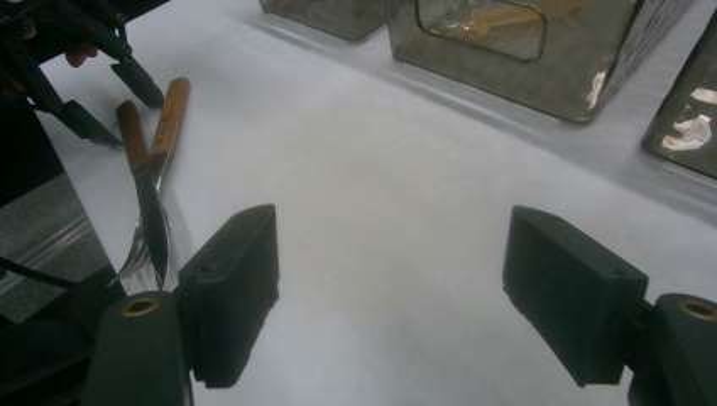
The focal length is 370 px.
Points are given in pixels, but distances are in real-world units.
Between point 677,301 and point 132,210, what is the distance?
10.58 inches

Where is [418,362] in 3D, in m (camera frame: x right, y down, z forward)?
(0.025, 0.066, 0.152)

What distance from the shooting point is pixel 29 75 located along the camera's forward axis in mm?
234

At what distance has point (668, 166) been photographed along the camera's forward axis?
0.602 ft

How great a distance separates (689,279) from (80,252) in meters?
1.363

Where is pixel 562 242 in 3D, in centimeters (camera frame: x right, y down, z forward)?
(4.3, 0.8, 7.8)

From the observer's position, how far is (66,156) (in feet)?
0.953

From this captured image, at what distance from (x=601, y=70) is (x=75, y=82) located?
0.442 m

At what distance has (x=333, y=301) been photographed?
0.175 m

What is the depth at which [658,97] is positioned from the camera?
0.211 m

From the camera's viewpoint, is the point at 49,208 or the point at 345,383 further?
the point at 49,208

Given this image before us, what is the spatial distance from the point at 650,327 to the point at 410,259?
0.120 metres

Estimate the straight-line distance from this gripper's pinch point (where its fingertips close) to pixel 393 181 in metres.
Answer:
0.102

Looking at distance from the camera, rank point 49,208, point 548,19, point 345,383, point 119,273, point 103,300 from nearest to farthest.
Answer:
point 345,383, point 548,19, point 119,273, point 103,300, point 49,208

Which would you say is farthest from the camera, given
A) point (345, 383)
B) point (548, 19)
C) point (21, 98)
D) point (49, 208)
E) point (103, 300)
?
point (49, 208)

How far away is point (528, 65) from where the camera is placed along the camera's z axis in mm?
203

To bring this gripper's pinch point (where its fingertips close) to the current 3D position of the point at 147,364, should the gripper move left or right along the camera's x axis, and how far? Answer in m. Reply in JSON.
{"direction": "left", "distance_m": 0.038}

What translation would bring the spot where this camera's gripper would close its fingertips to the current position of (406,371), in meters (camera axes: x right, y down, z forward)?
(0.011, 0.063, 0.039)

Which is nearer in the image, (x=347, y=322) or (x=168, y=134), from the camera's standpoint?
(x=347, y=322)

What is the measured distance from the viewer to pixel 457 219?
189 millimetres

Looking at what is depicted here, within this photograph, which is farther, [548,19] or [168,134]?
[168,134]

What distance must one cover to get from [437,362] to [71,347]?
0.234 m

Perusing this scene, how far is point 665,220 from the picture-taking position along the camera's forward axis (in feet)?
0.551

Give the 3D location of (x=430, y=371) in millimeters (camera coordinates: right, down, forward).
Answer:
(29, 69, 149)

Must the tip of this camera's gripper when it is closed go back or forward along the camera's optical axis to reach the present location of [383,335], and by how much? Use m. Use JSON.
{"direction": "forward", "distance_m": 0.049}

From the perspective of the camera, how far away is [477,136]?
22.0 cm

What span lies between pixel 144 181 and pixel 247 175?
67 millimetres
